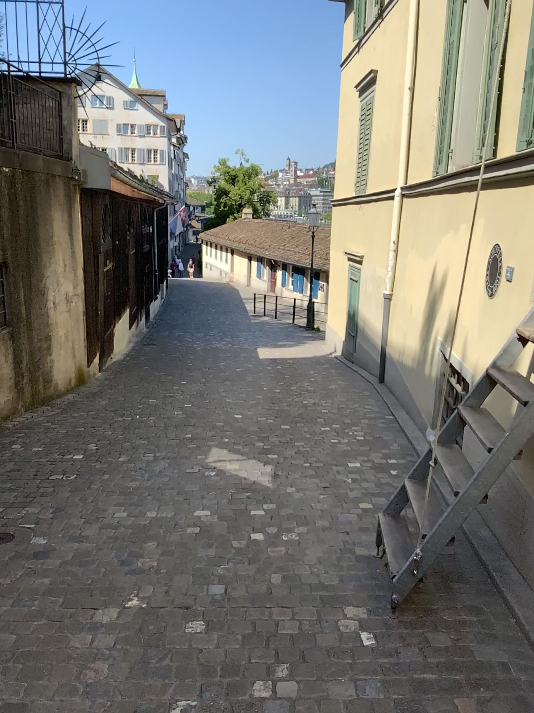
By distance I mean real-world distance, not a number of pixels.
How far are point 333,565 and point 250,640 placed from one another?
2.55 feet

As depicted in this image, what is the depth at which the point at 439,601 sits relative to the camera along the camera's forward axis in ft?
8.89

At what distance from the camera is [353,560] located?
10.3ft

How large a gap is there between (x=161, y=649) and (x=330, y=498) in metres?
1.87

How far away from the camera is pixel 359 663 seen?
228 centimetres

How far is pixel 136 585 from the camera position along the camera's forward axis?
286 cm

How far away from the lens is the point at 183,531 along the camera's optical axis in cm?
348

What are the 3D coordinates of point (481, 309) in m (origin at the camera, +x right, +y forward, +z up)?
(1.40, 3.89, 0.30)

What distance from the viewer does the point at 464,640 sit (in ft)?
7.96

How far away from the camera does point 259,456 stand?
4.95m

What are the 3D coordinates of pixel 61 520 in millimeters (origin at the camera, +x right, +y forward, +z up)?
(-1271, 3645, -1021)

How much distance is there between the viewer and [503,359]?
9.16 feet

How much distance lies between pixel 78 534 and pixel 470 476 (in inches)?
87.8

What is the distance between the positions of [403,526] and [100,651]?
159cm

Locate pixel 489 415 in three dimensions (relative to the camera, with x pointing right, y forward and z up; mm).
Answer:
(1218, 3264, -333)

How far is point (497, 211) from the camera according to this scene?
3.86 metres

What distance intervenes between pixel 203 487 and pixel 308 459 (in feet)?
3.35

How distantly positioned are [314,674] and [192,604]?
71cm
